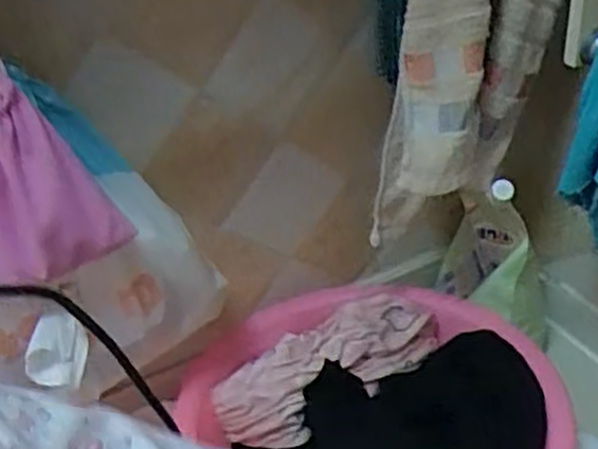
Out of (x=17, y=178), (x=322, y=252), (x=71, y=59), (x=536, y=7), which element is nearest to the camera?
(x=17, y=178)

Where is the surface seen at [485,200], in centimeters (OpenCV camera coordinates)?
(16.9, -2.2, 73.3)

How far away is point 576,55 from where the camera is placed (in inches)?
25.45

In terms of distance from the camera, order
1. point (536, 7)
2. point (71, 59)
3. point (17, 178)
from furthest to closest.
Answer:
point (71, 59), point (536, 7), point (17, 178)

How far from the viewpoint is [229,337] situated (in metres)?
0.858

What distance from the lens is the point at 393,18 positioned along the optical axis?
693 millimetres

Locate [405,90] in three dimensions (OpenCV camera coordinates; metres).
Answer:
(0.086, -0.108, 0.651)

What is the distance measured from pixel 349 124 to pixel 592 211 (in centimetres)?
24.2

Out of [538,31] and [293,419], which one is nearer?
[538,31]

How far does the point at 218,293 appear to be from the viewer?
2.255 feet

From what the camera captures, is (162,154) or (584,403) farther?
(584,403)

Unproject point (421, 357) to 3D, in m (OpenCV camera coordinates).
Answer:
(0.119, 0.129, 0.782)

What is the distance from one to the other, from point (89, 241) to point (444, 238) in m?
0.453

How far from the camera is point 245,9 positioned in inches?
27.93

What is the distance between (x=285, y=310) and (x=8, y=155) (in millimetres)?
393

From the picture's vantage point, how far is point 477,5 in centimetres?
58.7

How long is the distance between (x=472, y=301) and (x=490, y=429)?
0.473 ft

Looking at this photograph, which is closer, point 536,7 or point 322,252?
point 536,7

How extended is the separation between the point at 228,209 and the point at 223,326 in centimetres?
14.9

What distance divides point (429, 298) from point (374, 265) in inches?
3.63

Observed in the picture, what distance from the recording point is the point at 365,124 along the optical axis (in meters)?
0.776

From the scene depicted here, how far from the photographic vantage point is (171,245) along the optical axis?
24.93 inches

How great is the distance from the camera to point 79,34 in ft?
2.248
